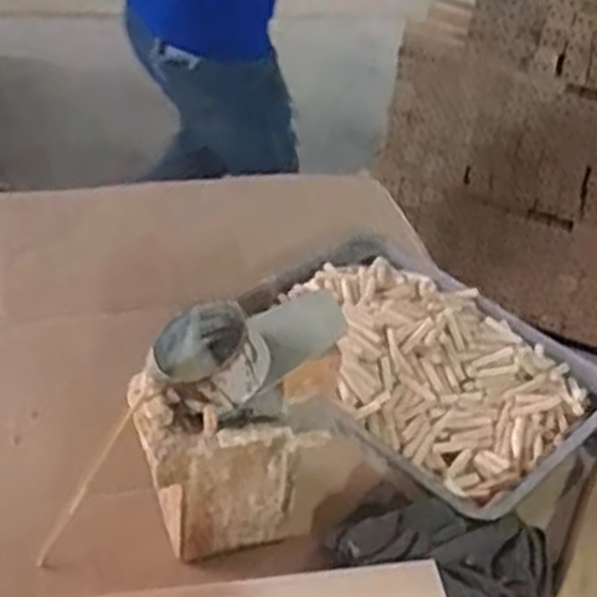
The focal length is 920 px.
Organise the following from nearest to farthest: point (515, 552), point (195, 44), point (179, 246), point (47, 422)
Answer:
point (515, 552) → point (47, 422) → point (179, 246) → point (195, 44)

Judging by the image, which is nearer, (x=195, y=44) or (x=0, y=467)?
(x=0, y=467)

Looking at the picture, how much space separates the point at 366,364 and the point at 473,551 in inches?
9.59

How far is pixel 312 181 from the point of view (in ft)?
4.235

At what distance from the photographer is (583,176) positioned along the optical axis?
1969 mm

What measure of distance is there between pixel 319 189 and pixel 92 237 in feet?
1.034

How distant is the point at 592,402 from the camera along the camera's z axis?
0.988 m

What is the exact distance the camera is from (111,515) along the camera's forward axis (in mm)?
835

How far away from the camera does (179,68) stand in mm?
1678

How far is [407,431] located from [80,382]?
1.095 feet

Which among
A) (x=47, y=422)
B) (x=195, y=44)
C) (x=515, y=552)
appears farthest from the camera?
(x=195, y=44)

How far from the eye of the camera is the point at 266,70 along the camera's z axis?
1.712 meters

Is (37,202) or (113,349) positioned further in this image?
(37,202)

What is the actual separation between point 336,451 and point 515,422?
0.194 metres

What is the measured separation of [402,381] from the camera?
977 mm

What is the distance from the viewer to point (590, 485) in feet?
2.976

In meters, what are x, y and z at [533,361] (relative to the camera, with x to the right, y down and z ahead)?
(0.261, 0.070, 1.013)

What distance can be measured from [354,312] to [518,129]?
1.100 m

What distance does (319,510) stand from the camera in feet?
2.869

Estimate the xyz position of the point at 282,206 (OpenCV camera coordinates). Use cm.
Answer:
(-2.1, -12.0, 122.2)

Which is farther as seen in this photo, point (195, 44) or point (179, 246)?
point (195, 44)

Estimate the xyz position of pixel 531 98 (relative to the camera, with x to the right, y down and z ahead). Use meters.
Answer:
(0.485, -0.415, 1.911)

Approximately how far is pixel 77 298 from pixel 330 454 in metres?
0.373
